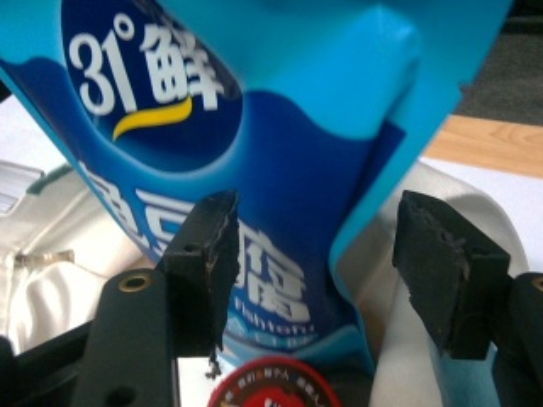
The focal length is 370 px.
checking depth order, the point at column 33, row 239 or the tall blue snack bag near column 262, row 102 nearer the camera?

the tall blue snack bag near column 262, row 102

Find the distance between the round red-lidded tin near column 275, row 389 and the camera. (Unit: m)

about 0.166 m

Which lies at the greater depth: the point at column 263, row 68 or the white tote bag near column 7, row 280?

the white tote bag near column 7, row 280

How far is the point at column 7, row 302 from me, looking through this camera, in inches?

about 9.4 in

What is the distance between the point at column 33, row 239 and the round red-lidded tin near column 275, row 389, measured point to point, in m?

about 0.200 m

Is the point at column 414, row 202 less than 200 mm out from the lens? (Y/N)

Y

